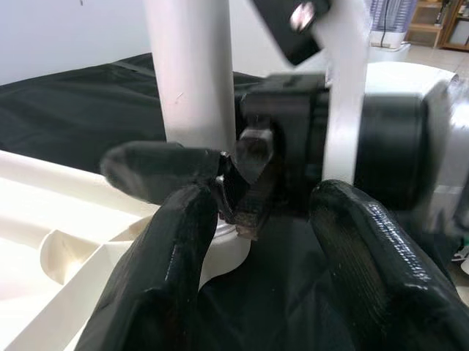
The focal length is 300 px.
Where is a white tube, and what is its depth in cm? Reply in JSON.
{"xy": [189, 29], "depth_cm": 11.8}
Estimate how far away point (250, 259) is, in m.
0.195
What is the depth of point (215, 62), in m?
0.126
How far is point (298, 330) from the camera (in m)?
0.157
